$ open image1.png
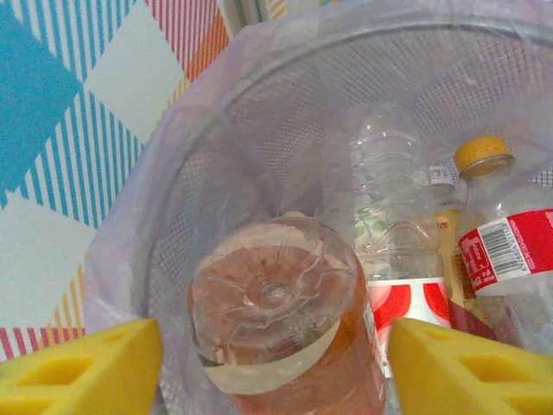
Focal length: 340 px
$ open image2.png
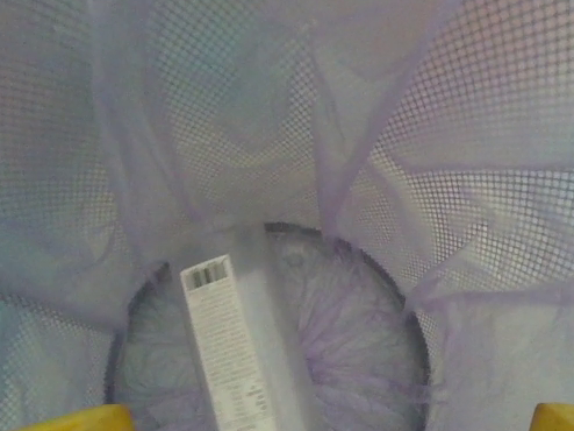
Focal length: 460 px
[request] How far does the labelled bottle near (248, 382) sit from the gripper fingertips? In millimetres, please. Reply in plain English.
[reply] Measured from the fingertips, the labelled bottle near (248, 382) is 169 mm away.
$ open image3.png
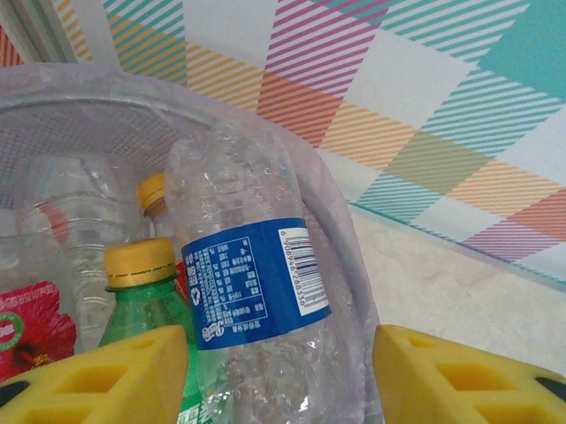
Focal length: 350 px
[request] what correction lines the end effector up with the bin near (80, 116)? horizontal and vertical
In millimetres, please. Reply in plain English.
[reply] Aligning the claw with the bin near (80, 116) in the gripper frame takes 106 mm left and 38 mm up.
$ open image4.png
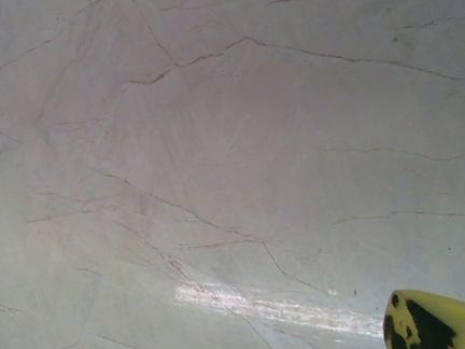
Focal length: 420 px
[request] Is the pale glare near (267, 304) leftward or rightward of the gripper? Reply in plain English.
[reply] For alignment with the pale glare near (267, 304), the direction of travel is right.
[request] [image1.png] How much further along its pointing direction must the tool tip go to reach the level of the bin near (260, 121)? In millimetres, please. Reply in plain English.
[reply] Counting only the direction the gripper points, the bin near (260, 121) is ahead of the jaw tips by 119 mm.
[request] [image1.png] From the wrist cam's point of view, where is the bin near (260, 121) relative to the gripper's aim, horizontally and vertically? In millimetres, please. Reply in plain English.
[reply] Centering the claw on the bin near (260, 121) means moving it 7 mm left and 34 mm up.
